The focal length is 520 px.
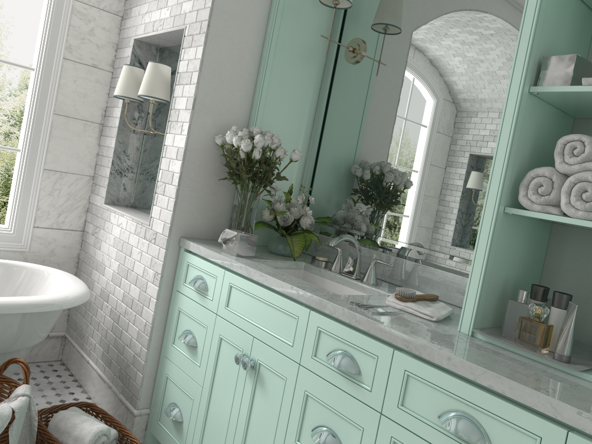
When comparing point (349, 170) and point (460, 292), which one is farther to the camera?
point (349, 170)

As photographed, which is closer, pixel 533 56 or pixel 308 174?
pixel 533 56

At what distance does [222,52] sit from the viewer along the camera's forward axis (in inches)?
107

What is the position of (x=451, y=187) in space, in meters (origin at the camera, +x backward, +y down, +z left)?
(-2.40, -0.16, -0.71)

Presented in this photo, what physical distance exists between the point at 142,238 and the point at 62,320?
1.20 metres

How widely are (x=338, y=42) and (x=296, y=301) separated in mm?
1517

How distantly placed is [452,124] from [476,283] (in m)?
0.92

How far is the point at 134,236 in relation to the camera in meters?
3.01

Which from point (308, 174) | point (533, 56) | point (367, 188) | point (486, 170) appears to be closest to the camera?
point (533, 56)

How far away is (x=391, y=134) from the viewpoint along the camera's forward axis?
2688 mm

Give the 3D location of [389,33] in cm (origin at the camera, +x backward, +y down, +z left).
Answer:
(-276, -101, -50)

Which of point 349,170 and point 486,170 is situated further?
point 349,170

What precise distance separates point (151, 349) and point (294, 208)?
1.06 m

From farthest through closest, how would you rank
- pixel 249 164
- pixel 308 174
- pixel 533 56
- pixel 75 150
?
1. pixel 75 150
2. pixel 308 174
3. pixel 249 164
4. pixel 533 56

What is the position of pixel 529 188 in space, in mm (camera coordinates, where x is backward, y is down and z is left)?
(-1715, -112, -767)

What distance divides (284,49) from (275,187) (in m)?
0.78

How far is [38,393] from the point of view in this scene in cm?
319

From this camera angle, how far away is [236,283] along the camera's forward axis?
7.72ft

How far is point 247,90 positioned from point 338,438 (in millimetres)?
1843

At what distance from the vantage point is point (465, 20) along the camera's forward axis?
242cm

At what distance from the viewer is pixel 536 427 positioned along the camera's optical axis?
1.33 metres

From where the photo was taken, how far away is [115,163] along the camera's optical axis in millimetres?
3407

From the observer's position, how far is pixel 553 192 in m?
1.67
